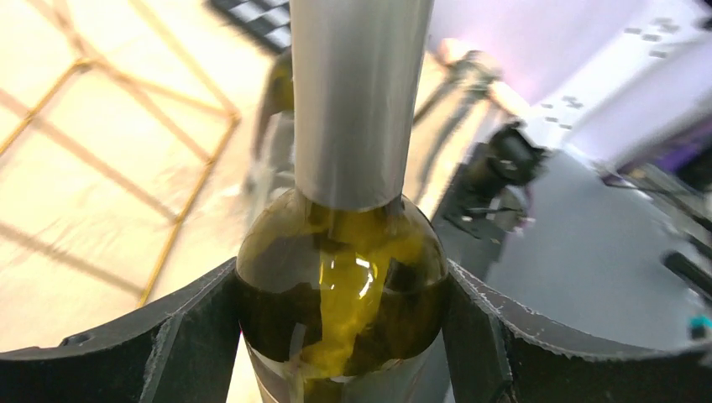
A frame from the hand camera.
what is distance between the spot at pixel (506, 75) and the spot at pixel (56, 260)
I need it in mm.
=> 796
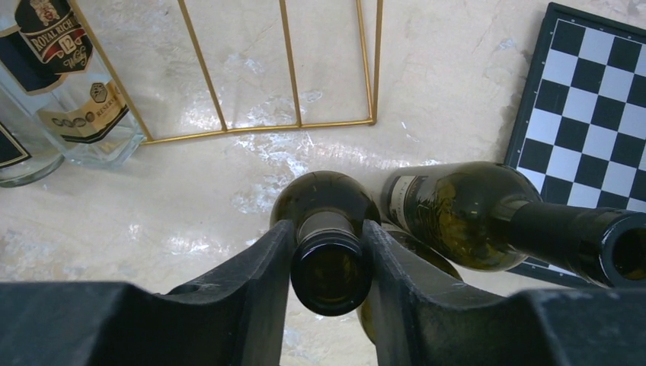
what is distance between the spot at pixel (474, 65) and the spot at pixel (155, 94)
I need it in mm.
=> 384
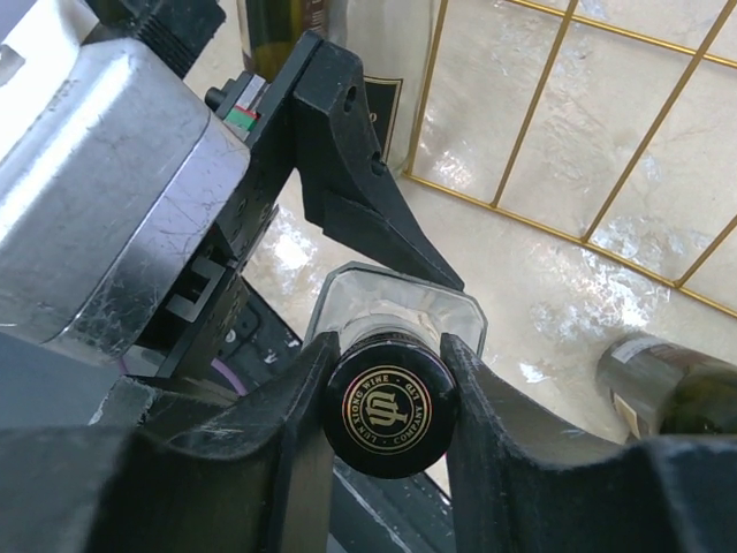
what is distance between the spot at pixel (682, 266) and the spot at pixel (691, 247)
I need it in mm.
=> 19
